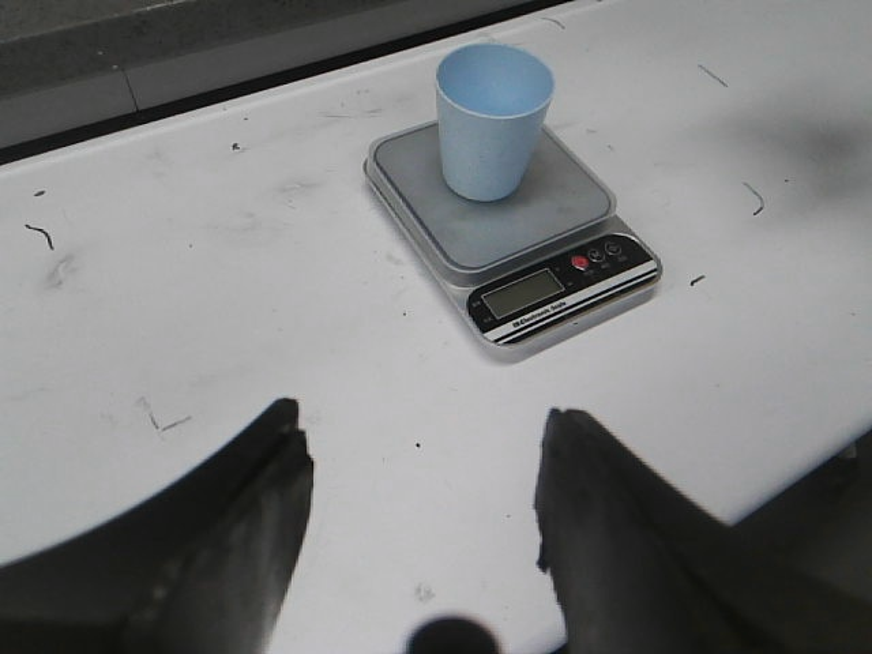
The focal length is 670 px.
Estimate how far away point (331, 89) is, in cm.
60.1
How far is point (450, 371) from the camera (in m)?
0.426
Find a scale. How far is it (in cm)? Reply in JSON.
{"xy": [537, 265], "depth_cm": 45.6}
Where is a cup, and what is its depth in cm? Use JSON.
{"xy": [495, 89], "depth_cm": 45.4}
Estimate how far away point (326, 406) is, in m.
0.407
